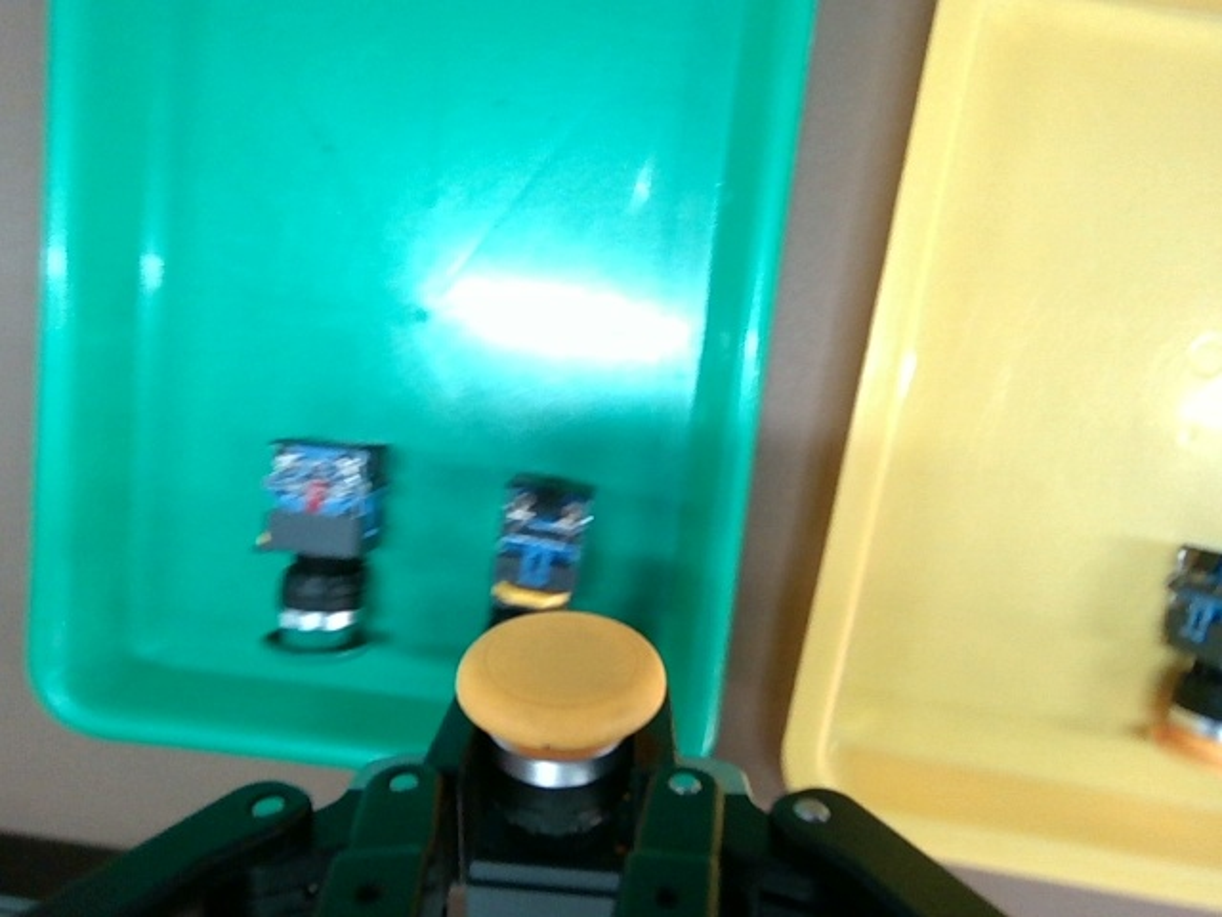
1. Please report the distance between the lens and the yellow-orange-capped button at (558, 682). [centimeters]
13.0 centimeters
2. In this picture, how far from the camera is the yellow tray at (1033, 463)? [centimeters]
27.5 centimeters
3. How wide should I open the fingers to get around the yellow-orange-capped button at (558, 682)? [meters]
0.038 meters
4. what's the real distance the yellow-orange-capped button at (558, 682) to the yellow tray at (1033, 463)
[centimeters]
22.4 centimeters
